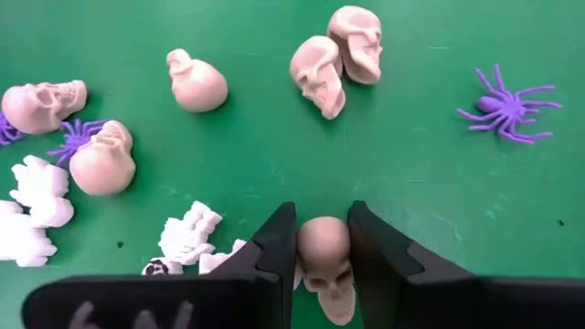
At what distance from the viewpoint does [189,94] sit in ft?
0.317

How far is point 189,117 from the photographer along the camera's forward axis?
0.354 ft

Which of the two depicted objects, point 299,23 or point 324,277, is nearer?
point 324,277

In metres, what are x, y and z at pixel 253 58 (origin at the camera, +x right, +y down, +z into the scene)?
(-0.017, -0.043, 0.118)

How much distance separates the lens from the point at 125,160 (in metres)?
0.097

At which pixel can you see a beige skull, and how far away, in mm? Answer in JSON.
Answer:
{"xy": [325, 260], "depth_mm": 84}

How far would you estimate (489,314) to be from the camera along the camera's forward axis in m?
0.038

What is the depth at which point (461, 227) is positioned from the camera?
0.322ft

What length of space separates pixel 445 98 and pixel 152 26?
0.407ft

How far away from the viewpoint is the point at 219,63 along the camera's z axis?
12.0cm

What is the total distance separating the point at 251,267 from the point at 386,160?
2.36 inches

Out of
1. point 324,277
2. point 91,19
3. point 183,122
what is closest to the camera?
point 324,277

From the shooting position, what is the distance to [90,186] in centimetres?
9.3

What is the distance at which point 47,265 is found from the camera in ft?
0.349

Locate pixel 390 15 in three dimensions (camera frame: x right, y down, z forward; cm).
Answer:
(3.8, -6.1, 11.9)

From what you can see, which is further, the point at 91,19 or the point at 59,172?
the point at 91,19

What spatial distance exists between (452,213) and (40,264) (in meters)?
0.145

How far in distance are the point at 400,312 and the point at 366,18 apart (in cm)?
8.8
